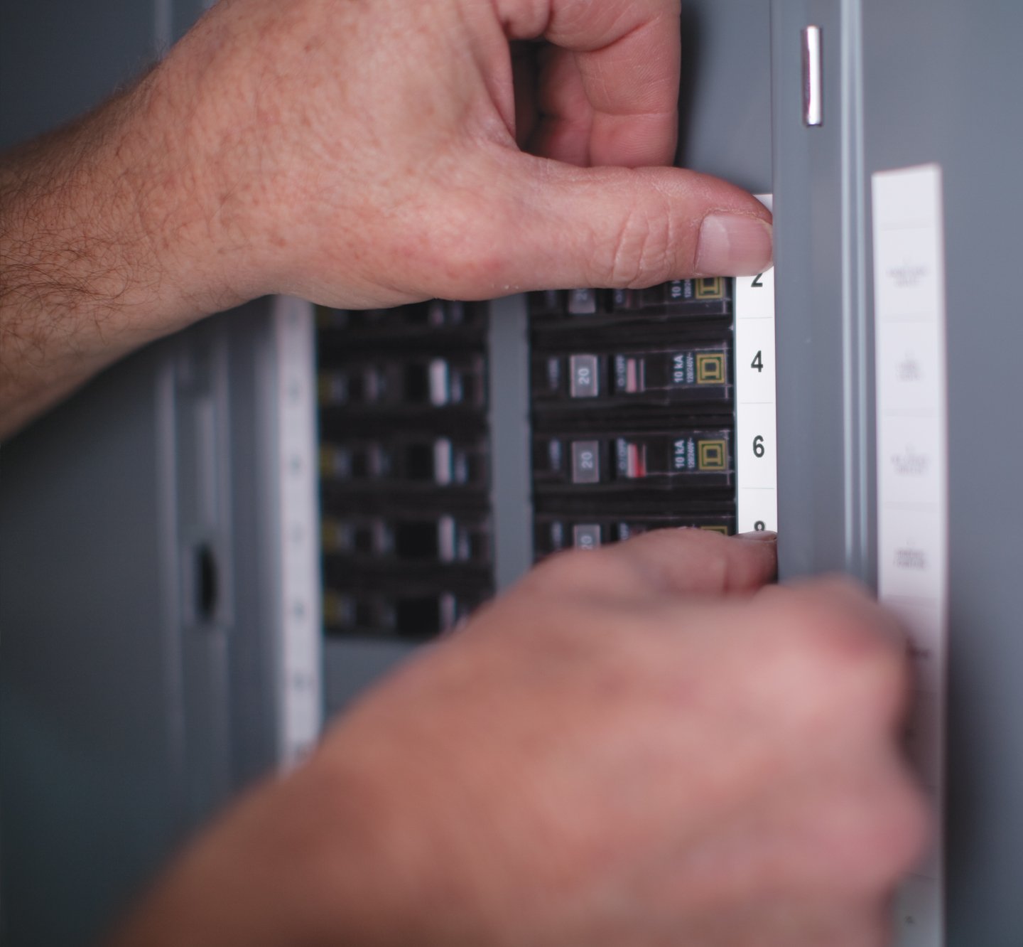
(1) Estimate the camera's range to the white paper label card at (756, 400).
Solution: about 12 inches
